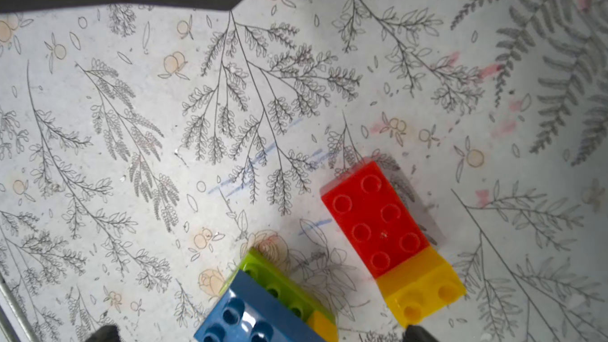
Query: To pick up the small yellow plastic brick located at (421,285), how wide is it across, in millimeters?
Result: Just about 31 mm.
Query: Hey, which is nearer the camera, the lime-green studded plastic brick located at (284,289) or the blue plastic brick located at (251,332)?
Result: The blue plastic brick is nearer the lens.
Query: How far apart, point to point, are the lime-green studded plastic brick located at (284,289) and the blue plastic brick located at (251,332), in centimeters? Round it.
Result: I'd say 4 cm.
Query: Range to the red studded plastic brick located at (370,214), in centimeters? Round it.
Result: Depth: 15 cm.
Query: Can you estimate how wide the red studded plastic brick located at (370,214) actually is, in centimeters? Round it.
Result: roughly 3 cm
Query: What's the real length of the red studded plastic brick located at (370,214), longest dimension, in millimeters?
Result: close to 49 mm
